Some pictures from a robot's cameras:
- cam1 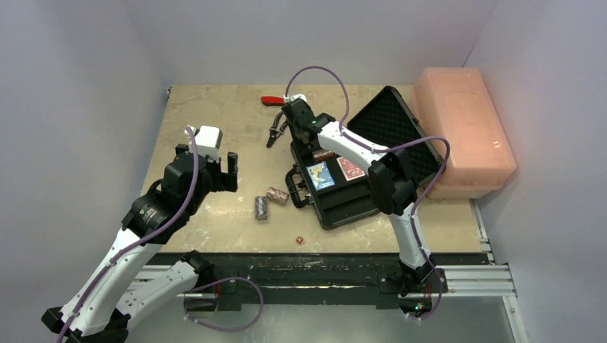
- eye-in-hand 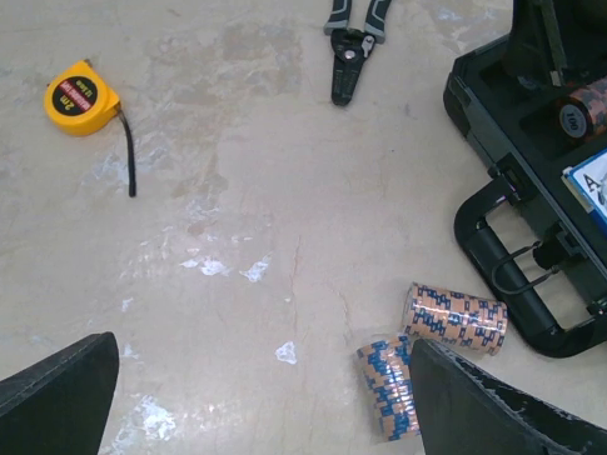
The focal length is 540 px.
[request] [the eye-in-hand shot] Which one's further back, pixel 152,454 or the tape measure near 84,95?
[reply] The tape measure near 84,95
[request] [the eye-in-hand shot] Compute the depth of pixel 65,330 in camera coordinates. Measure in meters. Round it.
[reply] 0.42 m
